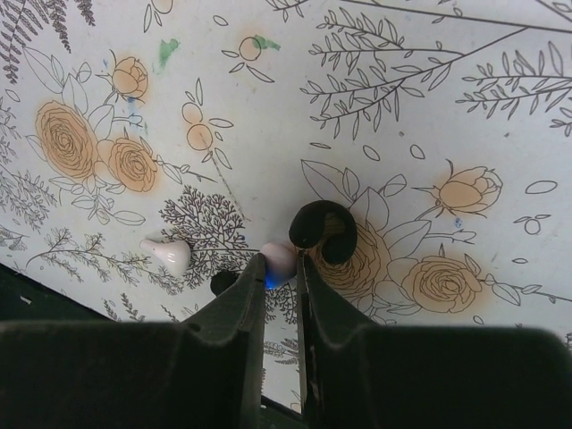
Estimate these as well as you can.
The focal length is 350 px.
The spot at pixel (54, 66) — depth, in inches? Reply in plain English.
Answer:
Looking through the camera, the spot at pixel (54, 66) is about 6.3 in away.
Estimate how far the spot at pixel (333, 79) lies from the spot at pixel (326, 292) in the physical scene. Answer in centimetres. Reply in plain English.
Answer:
Straight-line distance, the spot at pixel (326, 292) to the spot at pixel (333, 79): 7.2 cm.
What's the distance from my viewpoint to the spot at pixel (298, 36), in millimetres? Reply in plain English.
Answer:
From the lens, the spot at pixel (298, 36) is about 118 mm away.
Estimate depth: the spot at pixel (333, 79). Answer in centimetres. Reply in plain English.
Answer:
In this image, the depth of the spot at pixel (333, 79) is roughly 12.0 cm.
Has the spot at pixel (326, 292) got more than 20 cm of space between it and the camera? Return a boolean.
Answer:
false
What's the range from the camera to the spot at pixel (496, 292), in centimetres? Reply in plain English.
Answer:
The camera is separated from the spot at pixel (496, 292) by 13.0 cm.
